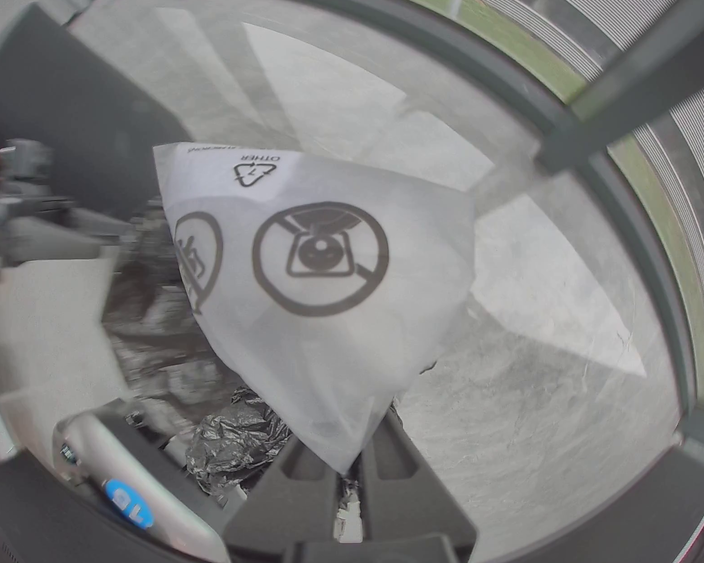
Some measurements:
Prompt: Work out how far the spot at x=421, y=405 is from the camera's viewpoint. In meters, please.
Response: About 0.408 meters from the camera.

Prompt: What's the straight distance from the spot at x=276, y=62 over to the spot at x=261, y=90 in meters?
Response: Straight line: 0.090 meters.

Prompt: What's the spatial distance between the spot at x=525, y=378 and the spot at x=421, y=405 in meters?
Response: About 0.212 meters apart.

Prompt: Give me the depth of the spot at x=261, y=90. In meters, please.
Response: 0.385 meters, roughly.

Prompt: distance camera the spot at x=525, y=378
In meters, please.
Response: Depth: 0.381 meters.

